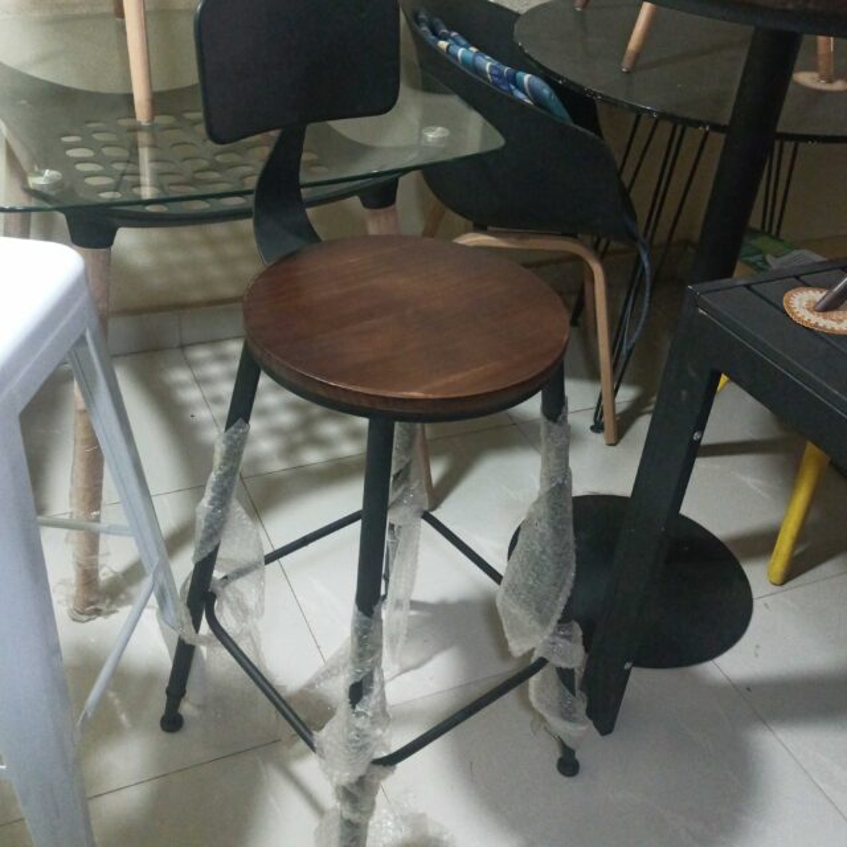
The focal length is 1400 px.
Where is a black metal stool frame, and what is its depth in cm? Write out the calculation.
Position in the image: (363, 584)
Endpoints: (176, 731), (561, 365)
Span in pixels = √((561 - 176)² + (731 - 365)²) = 531 px
Real span ≈ 63.7 cm
Distance from the camera = focal length · real span / span in pixels = 1400 · 63.7 / 531 = 167.9 cm
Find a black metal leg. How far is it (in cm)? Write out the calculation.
Position in the image: (650, 520)
Endpoints: (598, 727), (690, 294)
Span in pixels = √((690 - 598)² + (727 - 294)²) = 443 px
Real span ≈ 56.4 cm
Distance from the camera = focal length · real span / span in pixels = 1400 · 56.4 / 443 = 178.2 cm
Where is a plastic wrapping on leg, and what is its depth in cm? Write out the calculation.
Position in the image: (547, 590)
Endpoints: (544, 418), (552, 731)
Span in pixels = √((552 - 544)² + (731 - 418)²) = 313 px
Real span ≈ 39.7 cm
Distance from the camera = focal length · real span / span in pixels = 1400 · 39.7 / 313 = 177.6 cm
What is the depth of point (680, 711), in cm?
208.2
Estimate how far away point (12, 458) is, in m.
1.415
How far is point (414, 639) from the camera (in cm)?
216.1
